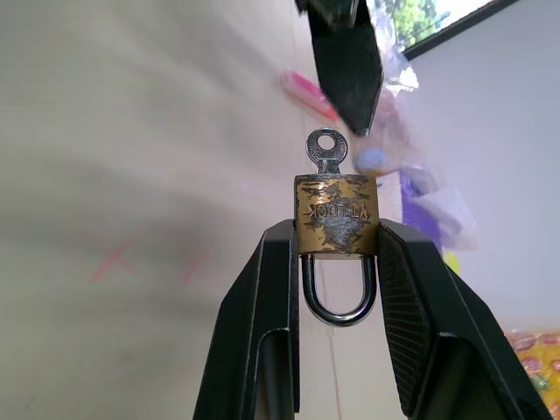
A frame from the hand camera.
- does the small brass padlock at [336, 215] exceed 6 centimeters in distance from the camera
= yes
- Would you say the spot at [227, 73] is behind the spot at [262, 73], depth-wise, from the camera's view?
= no
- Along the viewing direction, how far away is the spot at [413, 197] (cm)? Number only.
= 41.6
